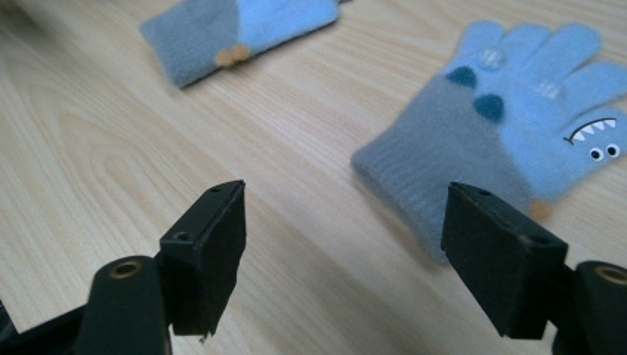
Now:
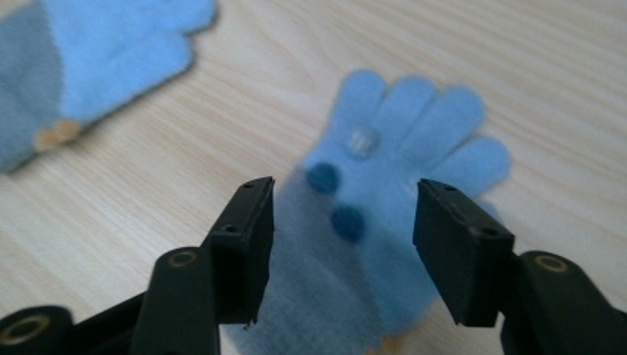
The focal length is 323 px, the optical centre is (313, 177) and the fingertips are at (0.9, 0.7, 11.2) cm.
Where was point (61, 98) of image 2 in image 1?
[238, 31]
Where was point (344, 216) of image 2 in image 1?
[485, 102]
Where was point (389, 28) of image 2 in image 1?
out of view
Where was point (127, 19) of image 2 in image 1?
out of view
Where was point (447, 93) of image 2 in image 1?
[564, 27]
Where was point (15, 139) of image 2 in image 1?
[201, 57]
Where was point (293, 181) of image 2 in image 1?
[433, 82]
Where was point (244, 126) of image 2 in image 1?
[380, 59]
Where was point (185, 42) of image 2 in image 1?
[334, 3]
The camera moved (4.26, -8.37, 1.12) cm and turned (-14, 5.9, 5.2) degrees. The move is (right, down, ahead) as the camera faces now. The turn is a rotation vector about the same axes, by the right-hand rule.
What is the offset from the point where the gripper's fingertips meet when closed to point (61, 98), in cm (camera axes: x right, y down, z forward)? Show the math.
Match in image 1: (238, 31)
Lens distortion: small
Corrected for the turn = (238, 31) rotated by (14, -5.9, -5.2) degrees = (167, -75)
Disparity in y = -75 - 98 = -173 px
Pixels from centre = -75 - 177 = -252 px
Depth = (focal length · move down - pixels from centre · move ahead) / disparity = (323 · (-8.37) - (-252) · 1.12) / (-173) = (-2703.51 - (-282.24)) / (-173) = -2421.27 / (-173) = 14.0 cm
Right of the camera ≈ -11.1 cm
Down from the camera ≈ -3.5 cm
From the fingertips = (right, down, depth) - fingertips = (-11.1, -3.5, 14.0) - (0.9, 0.7, 11.2) = (-12.0, -4.2, 2.8) cm
Between the fingers? no
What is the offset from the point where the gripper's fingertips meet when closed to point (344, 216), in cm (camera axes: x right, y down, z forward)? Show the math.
Match in image 1: (485, 102)
Lens distortion: small
Corrected for the turn = (485, 102) rotated by (14, -5.9, -5.2) degrees = (447, 3)
Disparity in y = 3 - 216 = -213 px
Pixels from centre = 3 - 177 = -174 px
Depth = (focal length · move down - pixels from centre · move ahead) / disparity = (323 · (-8.37) - (-174) · 1.12) / (-213) = (-2703.51 - (-194.88)) / (-213) = -2508.63 / (-213) = 11.8 cm
Right of the camera = (x - centre x) · depth / focal length = (344 - 313) · 11.8 / 323 = 1.1 cm
Down from the camera = (y - centre y) · depth / focal length = (216 - 177) · 11.8 / 323 = 1.4 cm
From the fingertips = (right, down, depth) - fingertips = (1.1, 1.4, 11.8) - (0.9, 0.7, 11.2) = (0.2, 0.7, 0.6) cm
Between the fingers? yes
